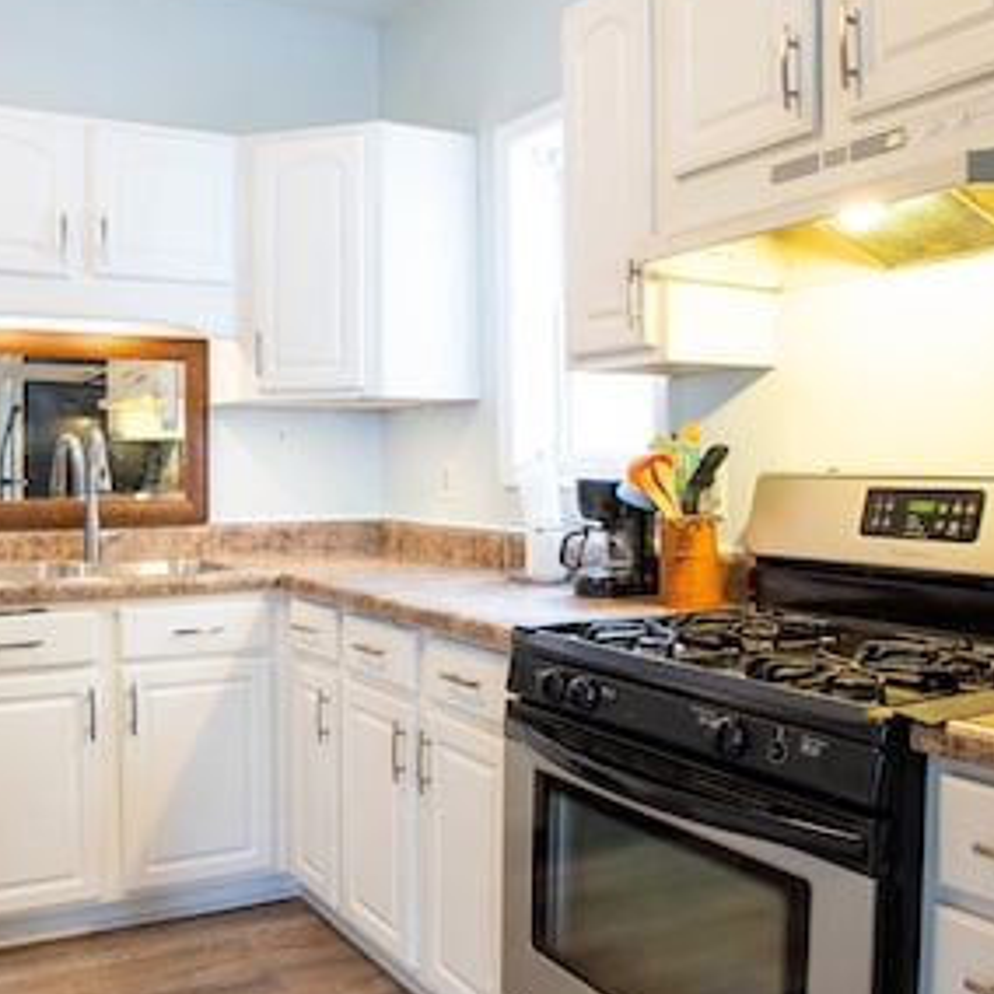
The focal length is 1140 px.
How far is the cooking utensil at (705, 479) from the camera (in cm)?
228.3
